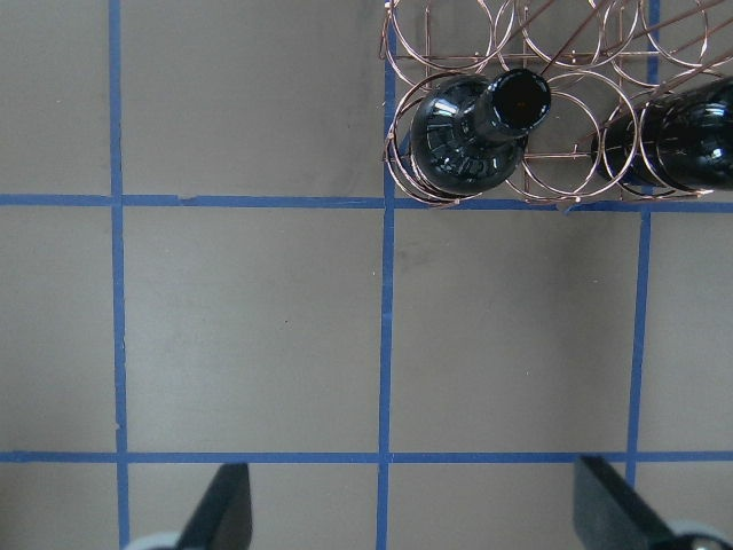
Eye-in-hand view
For the log: distance between the point at (x=112, y=115) and the point at (x=661, y=102) in cm?
44.4 centimeters
Compute the depth of the point at (x=112, y=115) in camera coordinates. Answer in cm.
46.7 centimeters
Given the point at (x=661, y=102) and the point at (x=669, y=437), return the one farther from the camera.
the point at (x=669, y=437)
Using depth, how far is the point at (x=669, y=437) from the point at (x=479, y=487) in cm?
18.9 centimeters
How far apart are the point at (x=79, y=496) and the point at (x=286, y=185) in real space, point to point in cm?
35.1 centimeters
